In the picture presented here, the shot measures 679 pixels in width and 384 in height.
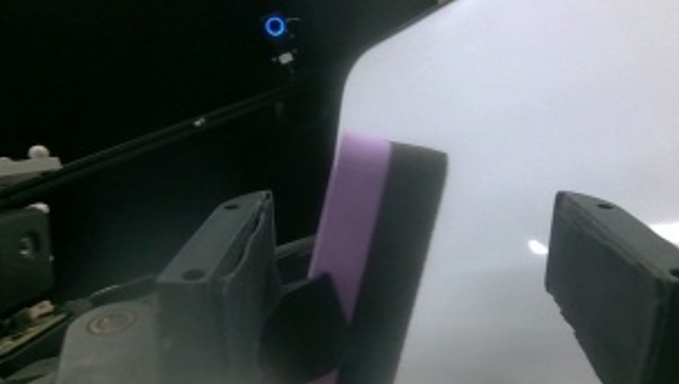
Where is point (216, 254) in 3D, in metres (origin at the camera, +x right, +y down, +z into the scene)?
(-0.020, 0.010, 0.080)

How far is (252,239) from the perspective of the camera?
8.9cm

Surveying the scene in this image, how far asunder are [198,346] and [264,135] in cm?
137.8

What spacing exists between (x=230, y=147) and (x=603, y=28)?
4.085 feet

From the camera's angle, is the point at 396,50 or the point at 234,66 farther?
the point at 234,66

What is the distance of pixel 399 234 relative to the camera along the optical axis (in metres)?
0.124

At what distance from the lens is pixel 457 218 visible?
0.258 metres

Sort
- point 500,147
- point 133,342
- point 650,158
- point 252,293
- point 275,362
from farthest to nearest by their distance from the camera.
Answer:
1. point 500,147
2. point 650,158
3. point 275,362
4. point 252,293
5. point 133,342

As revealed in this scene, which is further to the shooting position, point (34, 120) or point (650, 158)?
point (34, 120)

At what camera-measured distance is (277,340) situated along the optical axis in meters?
0.114

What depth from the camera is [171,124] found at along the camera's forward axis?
130.4 cm

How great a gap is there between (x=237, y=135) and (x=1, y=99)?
1.797 ft

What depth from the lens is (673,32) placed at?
0.644ft

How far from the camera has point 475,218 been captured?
25.0cm

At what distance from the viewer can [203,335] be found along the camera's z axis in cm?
7.4

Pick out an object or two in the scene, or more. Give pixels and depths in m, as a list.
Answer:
- eraser (365, 297): 0.124 m

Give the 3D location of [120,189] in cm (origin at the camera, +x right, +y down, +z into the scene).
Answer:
(-56.3, -0.6, 129.2)

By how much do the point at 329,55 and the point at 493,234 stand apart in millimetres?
1208
